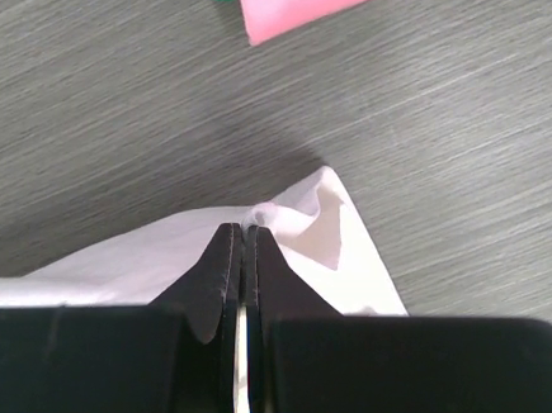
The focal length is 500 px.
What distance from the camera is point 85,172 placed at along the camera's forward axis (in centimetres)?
26.8

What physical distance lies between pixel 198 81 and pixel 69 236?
0.116 meters

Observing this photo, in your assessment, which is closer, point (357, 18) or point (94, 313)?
point (94, 313)

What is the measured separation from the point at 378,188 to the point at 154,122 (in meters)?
0.125

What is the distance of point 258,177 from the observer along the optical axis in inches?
10.56

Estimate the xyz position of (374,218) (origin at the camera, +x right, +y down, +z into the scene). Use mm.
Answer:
(54, 6, 275)

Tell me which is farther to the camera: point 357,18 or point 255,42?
point 357,18

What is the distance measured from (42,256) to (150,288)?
7.2 cm

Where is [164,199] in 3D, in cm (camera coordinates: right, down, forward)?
(-6.2, -0.4, 27.2)

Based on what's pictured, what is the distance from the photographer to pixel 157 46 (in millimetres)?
248

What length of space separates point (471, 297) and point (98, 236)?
214 millimetres

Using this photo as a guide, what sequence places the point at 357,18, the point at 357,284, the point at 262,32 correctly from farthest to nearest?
the point at 357,284, the point at 357,18, the point at 262,32

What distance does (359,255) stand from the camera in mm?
273

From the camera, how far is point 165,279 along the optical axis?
0.265 meters

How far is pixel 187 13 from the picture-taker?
0.243 m

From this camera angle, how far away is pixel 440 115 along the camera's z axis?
258 millimetres

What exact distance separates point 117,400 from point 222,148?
23.7 cm

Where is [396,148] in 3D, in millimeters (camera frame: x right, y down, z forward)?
(63, -31, 263)

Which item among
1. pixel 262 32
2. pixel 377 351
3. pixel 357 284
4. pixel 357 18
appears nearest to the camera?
pixel 377 351

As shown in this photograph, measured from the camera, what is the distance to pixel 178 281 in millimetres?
98

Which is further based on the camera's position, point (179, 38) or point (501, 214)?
point (501, 214)

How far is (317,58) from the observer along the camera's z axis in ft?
0.820

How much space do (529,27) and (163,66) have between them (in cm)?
18.5
